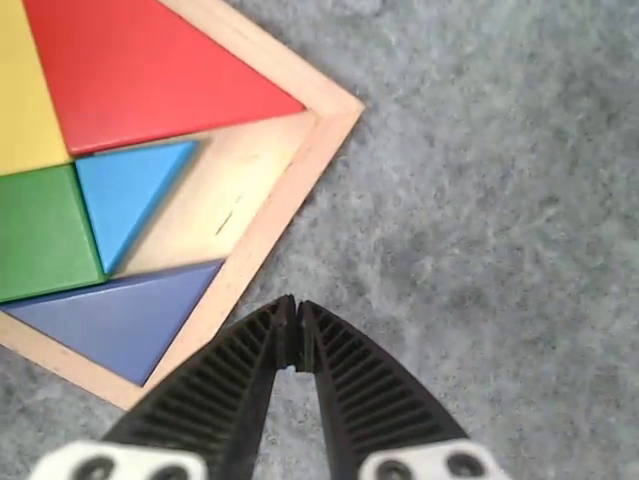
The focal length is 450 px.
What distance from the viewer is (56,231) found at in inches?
5.24

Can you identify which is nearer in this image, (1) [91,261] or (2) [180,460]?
(2) [180,460]

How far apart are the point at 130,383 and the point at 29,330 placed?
1.35 inches

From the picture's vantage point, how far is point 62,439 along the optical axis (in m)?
0.154

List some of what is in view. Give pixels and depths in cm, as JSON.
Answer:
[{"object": "blue triangle", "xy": [125, 195], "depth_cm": 13.3}]

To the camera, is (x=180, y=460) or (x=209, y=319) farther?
(x=209, y=319)

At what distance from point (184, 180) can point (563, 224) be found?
4.90 inches

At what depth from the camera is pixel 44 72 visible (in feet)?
0.407

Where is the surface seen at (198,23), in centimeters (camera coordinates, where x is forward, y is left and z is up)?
(12.4, 3.6, 6.0)

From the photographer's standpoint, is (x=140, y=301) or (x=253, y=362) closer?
(x=253, y=362)

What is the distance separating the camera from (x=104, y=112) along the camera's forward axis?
12.7cm

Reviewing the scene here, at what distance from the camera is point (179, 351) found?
14.3cm

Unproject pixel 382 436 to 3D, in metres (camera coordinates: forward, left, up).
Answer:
(0.082, -0.010, -0.035)

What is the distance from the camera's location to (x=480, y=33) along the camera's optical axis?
0.139 m

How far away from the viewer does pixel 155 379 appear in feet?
0.472

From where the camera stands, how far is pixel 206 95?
0.419 ft

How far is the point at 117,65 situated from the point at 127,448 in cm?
10.0

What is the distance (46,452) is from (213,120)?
128mm
